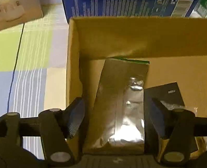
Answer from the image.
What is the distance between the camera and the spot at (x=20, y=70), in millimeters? 358
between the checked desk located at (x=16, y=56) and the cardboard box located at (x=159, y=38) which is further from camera checked desk
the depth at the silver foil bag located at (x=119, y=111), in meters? 0.327
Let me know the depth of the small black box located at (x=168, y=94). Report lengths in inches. 11.7
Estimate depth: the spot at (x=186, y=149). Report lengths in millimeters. 66
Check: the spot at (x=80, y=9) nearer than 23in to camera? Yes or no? yes
